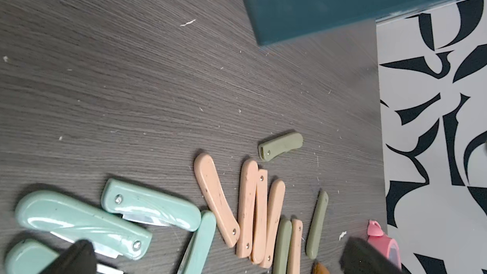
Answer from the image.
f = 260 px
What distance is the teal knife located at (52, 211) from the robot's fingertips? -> 5.1in.
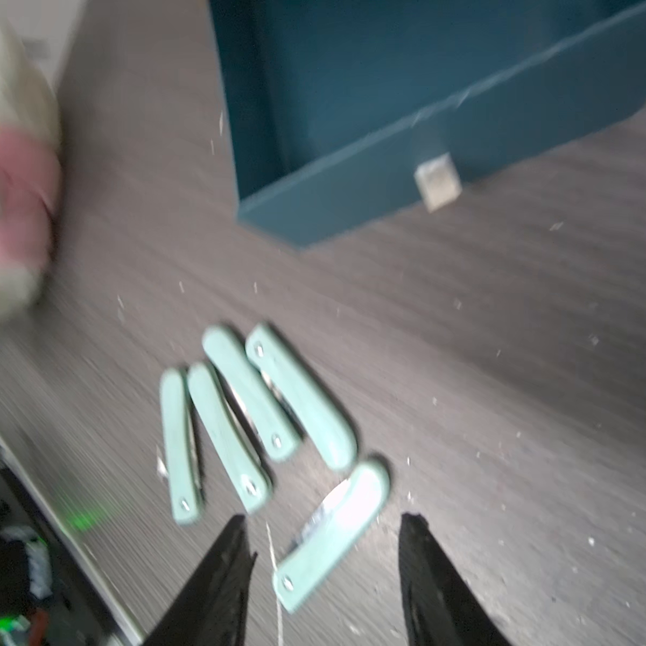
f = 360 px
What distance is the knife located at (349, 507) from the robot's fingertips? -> 4.5in.
